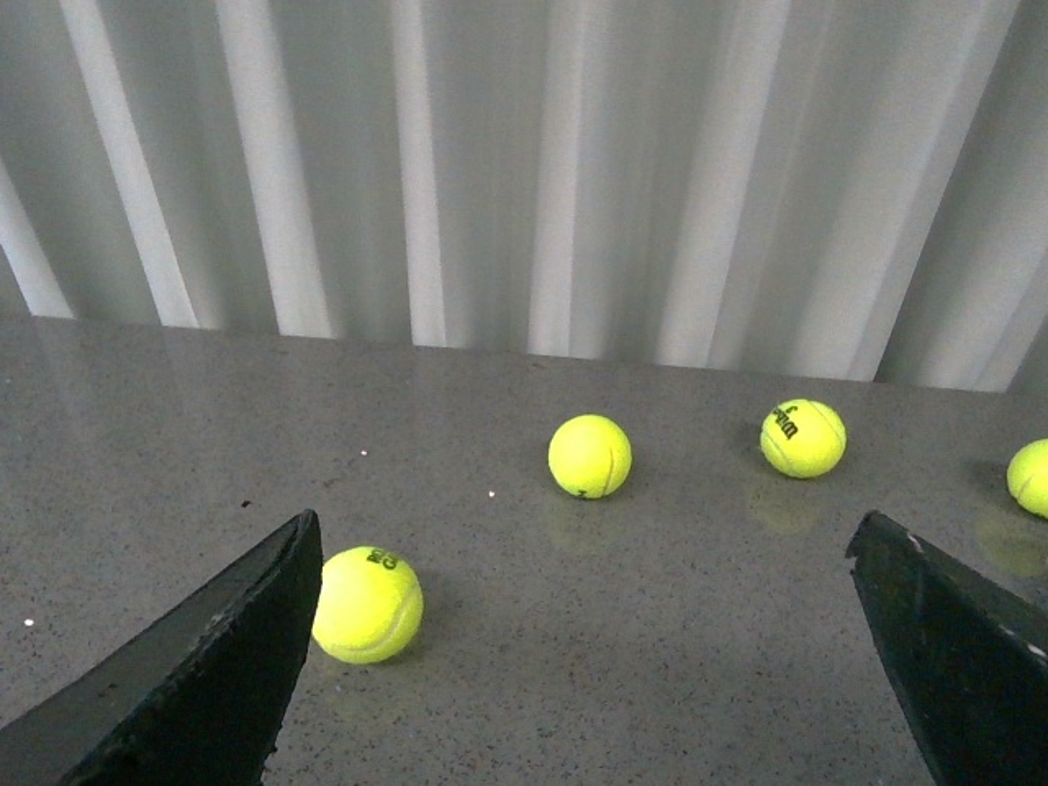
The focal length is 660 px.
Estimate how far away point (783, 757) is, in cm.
35.4
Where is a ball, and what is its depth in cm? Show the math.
Pixel: (369, 606)
Edge pixels: (360, 663), (380, 548)
Apparent span = sqrt((380 - 360)^2 + (663 - 548)^2) = 117 px
Actual span ≈ 6.4 cm
Depth = focal length * actual span / apparent span = 660 * 6.4 / 117 = 36.1 cm
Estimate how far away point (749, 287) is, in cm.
67.9
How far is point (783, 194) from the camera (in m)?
0.635
